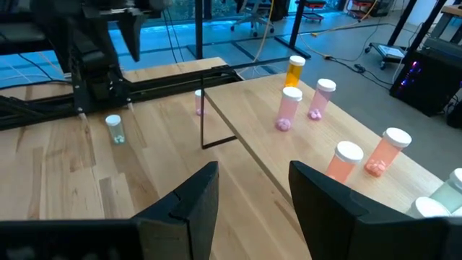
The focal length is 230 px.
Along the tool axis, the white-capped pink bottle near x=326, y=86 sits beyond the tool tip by 241 mm.
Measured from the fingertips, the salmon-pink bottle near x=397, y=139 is 220 mm away.
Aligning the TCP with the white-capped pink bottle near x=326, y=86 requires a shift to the right.
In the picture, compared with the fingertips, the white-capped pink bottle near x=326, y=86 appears higher.
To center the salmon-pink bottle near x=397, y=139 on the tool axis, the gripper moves 166 mm right and 43 mm down.
